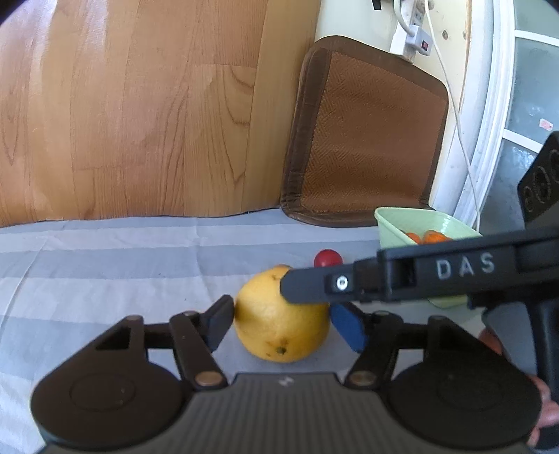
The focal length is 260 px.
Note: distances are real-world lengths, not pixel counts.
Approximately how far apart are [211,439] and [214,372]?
26 millimetres

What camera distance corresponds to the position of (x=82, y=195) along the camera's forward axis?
299 millimetres

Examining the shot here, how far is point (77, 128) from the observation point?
250 millimetres

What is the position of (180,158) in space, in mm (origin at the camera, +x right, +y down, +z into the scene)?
(-147, -113, 328)

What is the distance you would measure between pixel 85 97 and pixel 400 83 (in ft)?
1.680

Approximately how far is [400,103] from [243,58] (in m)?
0.298

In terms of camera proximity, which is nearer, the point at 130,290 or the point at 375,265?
the point at 375,265

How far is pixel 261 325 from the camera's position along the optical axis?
141mm

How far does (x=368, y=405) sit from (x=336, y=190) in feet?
1.461

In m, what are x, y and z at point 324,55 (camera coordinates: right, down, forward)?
(0.056, -0.276, 0.315)

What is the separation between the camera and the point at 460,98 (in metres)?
0.475

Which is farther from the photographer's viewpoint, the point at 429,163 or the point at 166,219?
the point at 429,163

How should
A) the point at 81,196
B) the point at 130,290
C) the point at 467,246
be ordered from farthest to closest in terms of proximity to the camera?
the point at 81,196
the point at 130,290
the point at 467,246

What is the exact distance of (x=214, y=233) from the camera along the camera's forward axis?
0.332 meters

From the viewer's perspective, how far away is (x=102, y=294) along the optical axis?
0.625 feet

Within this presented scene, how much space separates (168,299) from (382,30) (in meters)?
0.531

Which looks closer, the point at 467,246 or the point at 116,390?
the point at 116,390

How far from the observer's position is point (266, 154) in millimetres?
378

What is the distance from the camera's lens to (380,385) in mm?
55

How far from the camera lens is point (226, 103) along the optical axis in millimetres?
314

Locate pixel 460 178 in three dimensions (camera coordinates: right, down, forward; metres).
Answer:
(0.441, -0.158, 0.540)

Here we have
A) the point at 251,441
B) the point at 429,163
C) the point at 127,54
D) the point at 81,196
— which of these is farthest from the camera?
the point at 429,163

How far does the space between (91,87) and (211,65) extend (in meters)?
0.174
